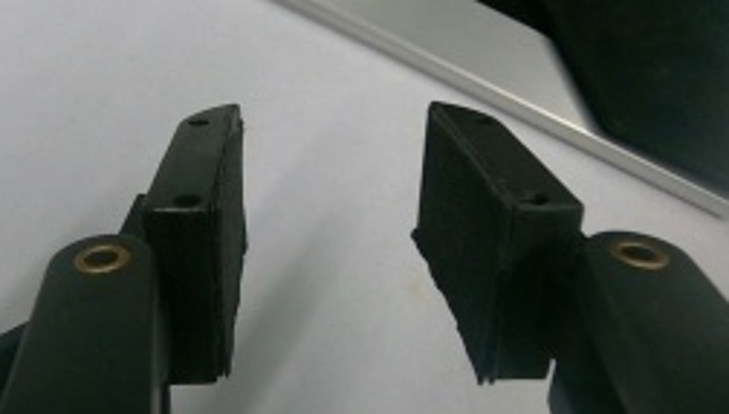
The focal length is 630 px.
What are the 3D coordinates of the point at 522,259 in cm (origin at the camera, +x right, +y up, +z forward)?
(2.0, -0.6, 8.2)

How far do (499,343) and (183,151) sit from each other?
0.173 ft

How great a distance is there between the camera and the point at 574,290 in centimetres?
7.9

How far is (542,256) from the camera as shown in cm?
8.2

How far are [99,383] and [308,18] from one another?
0.142 metres

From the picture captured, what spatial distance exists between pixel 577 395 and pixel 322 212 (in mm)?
85

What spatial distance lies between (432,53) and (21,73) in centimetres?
11.2

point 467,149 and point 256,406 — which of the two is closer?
point 467,149

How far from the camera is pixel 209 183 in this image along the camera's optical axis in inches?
3.29

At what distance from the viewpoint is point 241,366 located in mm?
128

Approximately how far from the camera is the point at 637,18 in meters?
0.218

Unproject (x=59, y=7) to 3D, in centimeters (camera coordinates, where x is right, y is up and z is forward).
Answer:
(-7.9, 5.2, 15.3)

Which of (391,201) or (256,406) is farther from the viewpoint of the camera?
(391,201)

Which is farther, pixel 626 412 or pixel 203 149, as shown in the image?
pixel 203 149

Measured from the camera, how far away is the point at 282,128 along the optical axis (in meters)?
0.158

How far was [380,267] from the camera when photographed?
0.490 feet

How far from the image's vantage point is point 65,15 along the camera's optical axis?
0.500ft
